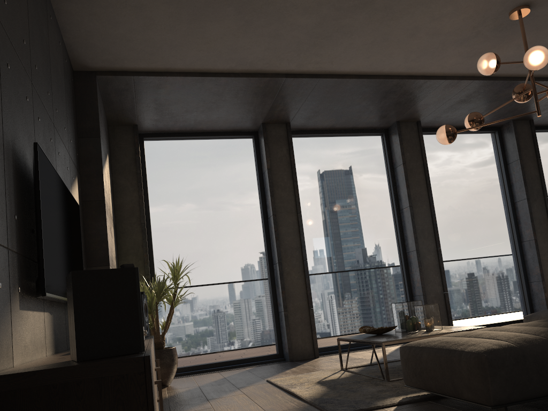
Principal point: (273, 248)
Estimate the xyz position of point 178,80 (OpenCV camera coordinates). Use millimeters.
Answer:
(-953, -1679, 4714)

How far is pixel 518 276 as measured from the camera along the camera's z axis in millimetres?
6975

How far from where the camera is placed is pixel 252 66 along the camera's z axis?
4.70 metres

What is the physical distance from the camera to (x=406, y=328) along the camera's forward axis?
13.5ft

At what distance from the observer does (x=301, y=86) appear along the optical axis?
515 centimetres

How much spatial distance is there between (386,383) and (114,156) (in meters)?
4.00

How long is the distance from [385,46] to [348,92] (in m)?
0.87

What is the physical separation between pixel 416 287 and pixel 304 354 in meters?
1.83

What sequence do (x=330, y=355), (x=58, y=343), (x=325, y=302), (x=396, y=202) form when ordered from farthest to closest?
(x=396, y=202) > (x=325, y=302) > (x=330, y=355) > (x=58, y=343)

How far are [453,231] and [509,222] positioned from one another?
0.98 m

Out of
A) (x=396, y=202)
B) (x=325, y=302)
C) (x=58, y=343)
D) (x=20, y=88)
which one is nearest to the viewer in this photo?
(x=20, y=88)

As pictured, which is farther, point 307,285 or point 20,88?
point 307,285

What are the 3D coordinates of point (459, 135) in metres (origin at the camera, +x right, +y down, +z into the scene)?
(2.78, -1.70, 7.10)

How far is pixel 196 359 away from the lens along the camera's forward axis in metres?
5.70

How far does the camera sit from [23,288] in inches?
82.0

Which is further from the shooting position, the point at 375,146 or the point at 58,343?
the point at 375,146

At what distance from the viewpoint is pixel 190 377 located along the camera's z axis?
533cm

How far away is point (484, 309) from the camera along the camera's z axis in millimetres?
6758

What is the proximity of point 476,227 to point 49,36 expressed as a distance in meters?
5.93

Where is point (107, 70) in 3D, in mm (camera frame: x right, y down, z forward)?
(-1575, -1686, 4480)

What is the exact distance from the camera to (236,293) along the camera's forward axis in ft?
19.5

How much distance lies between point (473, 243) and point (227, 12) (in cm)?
485

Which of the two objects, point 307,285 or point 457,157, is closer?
point 307,285
